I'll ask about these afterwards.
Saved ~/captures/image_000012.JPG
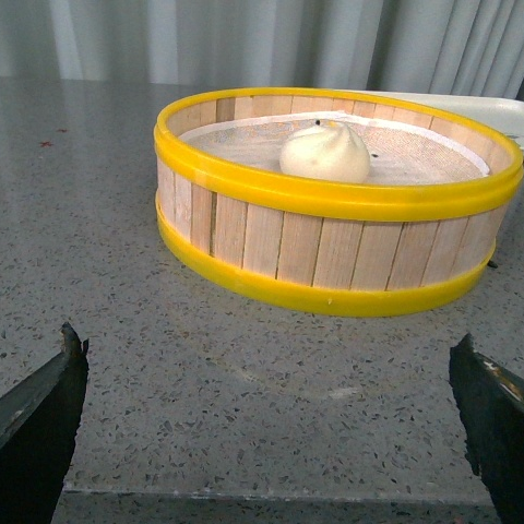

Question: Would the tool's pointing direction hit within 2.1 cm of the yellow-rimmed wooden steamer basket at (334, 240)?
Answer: No.

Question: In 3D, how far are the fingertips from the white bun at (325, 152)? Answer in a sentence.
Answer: The gap from the gripper tips to the white bun at (325, 152) is around 19.5 cm.

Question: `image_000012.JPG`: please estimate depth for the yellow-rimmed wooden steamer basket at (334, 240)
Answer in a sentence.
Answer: The distance from the camera to the yellow-rimmed wooden steamer basket at (334, 240) comes out to 19.3 cm.

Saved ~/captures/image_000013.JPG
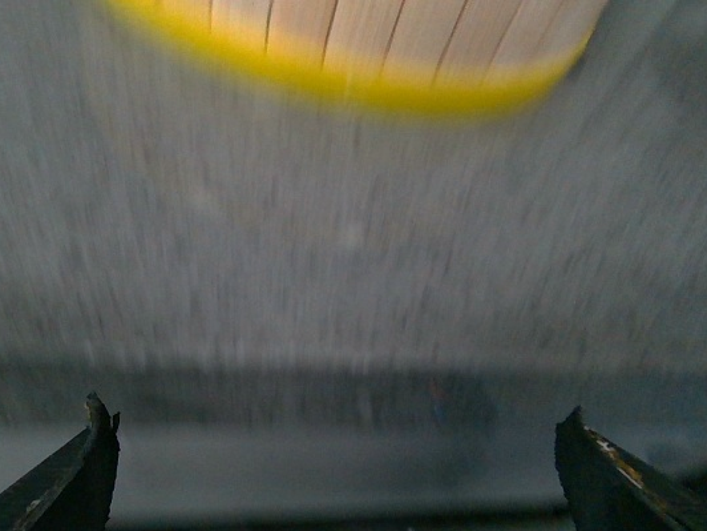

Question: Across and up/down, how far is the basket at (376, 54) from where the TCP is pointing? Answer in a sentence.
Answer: For the TCP to aim directly at the basket at (376, 54), the required in-plane correction is 2.3 cm to the right and 6.0 cm up.

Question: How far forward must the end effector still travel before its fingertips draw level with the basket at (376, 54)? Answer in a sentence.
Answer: Looking down the gripper's axis, the fingertips are behind the basket at (376, 54) by 11.9 cm.

